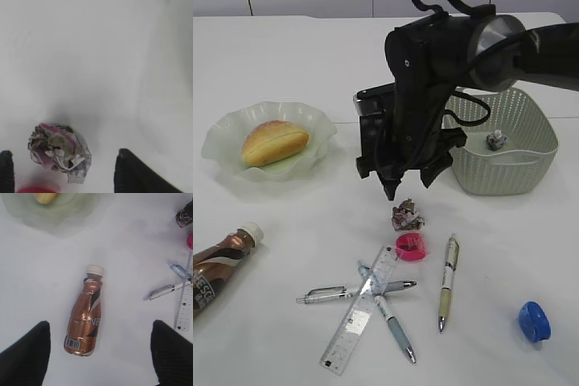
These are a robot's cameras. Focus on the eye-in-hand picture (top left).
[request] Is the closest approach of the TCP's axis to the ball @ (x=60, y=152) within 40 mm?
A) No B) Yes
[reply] B
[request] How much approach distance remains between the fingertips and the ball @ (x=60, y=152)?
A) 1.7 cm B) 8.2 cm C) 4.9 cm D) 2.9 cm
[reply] D
